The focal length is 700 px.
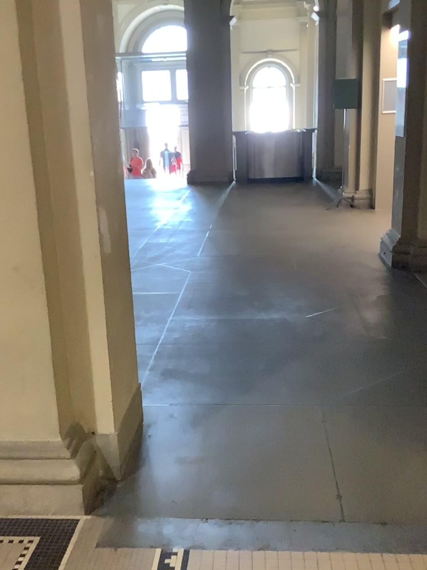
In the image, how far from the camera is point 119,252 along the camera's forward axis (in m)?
3.04

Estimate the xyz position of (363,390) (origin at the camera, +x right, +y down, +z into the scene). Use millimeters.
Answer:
(816, 576, 3833)

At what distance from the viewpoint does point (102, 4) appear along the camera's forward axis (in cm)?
288

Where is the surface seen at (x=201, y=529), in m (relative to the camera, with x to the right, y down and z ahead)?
(-0.04, 0.91, 2.59)

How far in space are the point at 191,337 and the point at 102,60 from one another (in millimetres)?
2247

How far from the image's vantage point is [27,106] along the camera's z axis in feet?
8.38

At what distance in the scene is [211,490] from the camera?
9.41ft

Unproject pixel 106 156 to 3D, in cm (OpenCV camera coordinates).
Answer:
(-45, -54, 295)

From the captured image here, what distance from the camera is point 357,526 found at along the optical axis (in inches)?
101

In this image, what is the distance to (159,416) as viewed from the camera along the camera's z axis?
3567 millimetres

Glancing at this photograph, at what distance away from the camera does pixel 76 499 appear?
2.67m

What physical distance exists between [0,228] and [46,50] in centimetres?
66

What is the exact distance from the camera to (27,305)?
8.50 ft

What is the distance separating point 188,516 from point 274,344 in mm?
2046

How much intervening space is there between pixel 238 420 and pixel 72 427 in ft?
3.23

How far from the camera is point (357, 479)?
2907 millimetres
